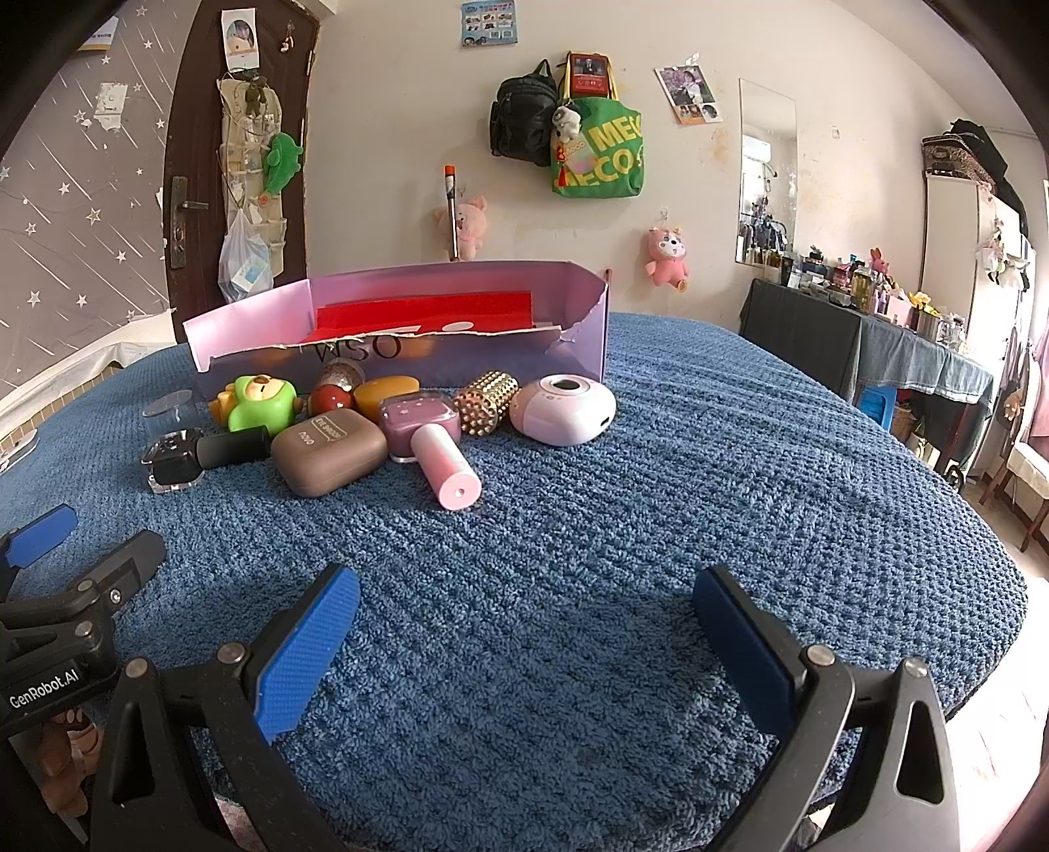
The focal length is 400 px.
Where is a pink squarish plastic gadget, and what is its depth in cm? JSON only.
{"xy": [562, 409], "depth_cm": 17.8}
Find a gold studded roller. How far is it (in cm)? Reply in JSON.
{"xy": [482, 404], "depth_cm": 18.7}
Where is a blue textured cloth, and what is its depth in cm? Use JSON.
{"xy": [526, 684], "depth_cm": 8.5}
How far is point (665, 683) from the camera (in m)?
0.08
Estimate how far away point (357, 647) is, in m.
0.09
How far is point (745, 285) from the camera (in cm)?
136.9
